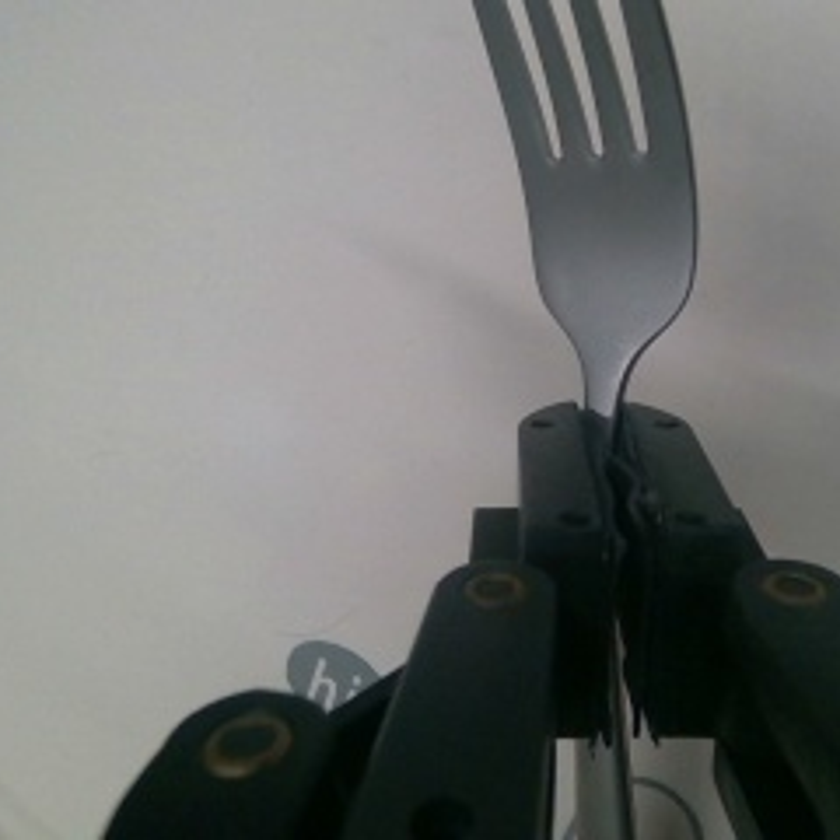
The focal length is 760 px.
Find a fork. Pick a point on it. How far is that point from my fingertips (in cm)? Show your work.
Where the fingertips would meet: pixel (590, 464), depth ~ 11.2 cm
Fork: pixel (610, 197), depth ~ 9.7 cm
Ahead = object depth - fingertip depth = 9.7 - 11.2 = -1.5 cm
Right of the fingertips ~ 0.1 cm
Down from the fingertips ~ -3.5 cm
Distance = sqrt(ahead**2 + right**2 + down**2) = sqrt((-1.5)**2 + 0.1**2 + (-3.5)**2) = 3.8 cm
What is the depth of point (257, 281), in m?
0.172
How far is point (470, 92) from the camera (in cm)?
16.0
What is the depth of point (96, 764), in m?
0.175
